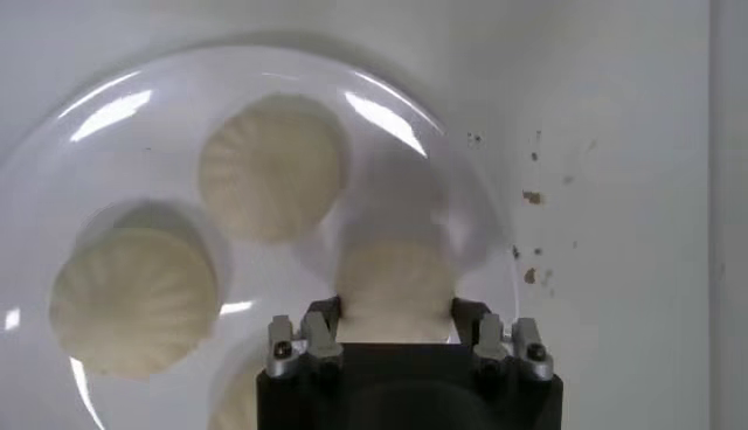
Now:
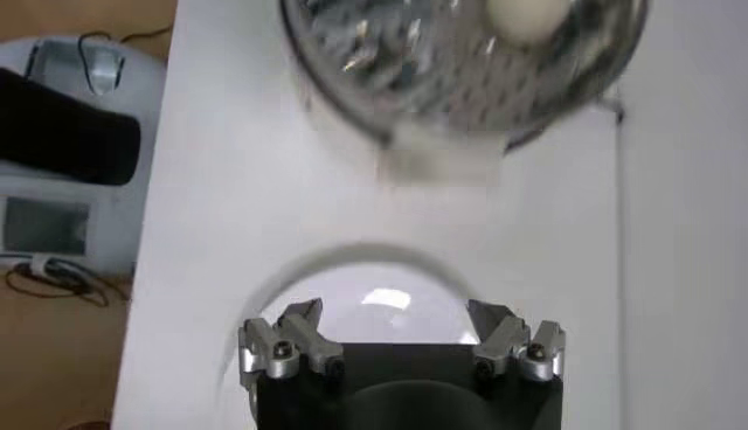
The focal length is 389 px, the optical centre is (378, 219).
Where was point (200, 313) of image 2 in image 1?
out of view
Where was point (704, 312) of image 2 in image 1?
out of view
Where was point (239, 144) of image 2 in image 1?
out of view
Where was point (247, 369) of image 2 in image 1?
moved
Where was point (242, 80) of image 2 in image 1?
out of view
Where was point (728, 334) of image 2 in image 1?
out of view
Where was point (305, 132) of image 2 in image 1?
out of view
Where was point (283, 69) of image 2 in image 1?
out of view
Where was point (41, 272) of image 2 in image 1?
out of view
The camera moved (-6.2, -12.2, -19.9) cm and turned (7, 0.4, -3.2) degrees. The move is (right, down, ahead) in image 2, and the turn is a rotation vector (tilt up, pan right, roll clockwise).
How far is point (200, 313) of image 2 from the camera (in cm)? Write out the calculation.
Match in image 1: out of view, so can't triangulate
Depth ≈ 41.7 cm
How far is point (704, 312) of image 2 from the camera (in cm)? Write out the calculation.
Match in image 1: out of view, so can't triangulate
Depth ≈ 46.2 cm
